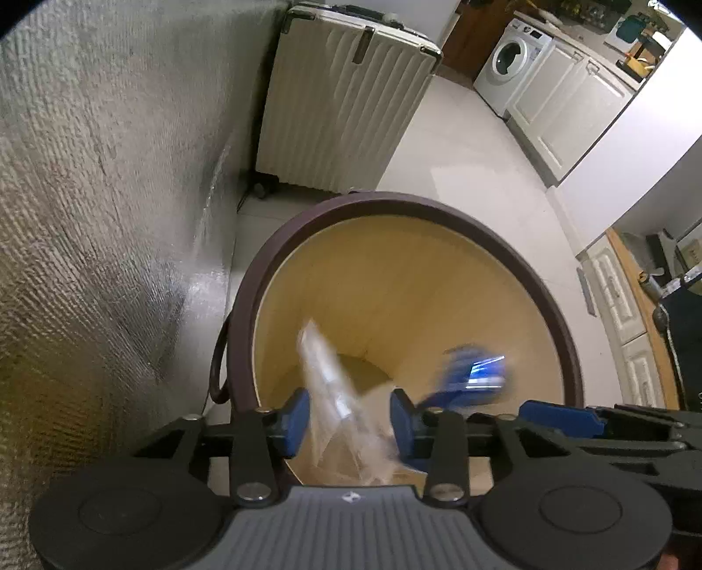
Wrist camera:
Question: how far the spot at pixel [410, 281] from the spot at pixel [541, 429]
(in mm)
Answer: 227

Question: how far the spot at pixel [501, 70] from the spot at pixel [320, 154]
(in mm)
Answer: 2147

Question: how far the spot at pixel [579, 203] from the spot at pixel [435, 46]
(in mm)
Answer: 1219

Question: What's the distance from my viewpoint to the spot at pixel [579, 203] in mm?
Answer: 1264

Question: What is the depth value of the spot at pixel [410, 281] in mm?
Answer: 298

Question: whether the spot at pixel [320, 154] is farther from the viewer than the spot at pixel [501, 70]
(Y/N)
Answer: N.

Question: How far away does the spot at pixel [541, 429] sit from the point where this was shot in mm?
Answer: 82

